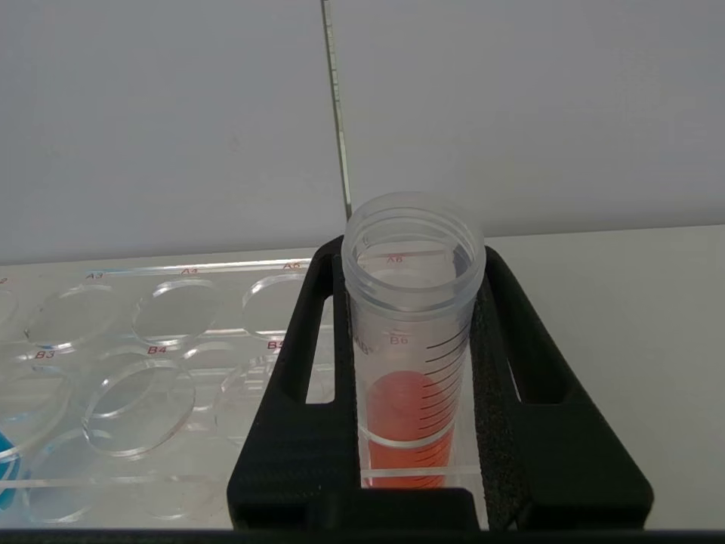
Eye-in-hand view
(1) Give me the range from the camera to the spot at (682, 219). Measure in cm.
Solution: 30.4
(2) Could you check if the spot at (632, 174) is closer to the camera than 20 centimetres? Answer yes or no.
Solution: no
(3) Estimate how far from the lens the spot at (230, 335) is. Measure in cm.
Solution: 27.1
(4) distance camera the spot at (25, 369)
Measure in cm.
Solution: 26.2
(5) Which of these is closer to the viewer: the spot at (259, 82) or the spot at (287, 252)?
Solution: spot at (259, 82)
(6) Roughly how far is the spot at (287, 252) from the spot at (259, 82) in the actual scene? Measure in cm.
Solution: 10.7
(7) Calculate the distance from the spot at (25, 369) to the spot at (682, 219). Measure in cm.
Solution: 39.6
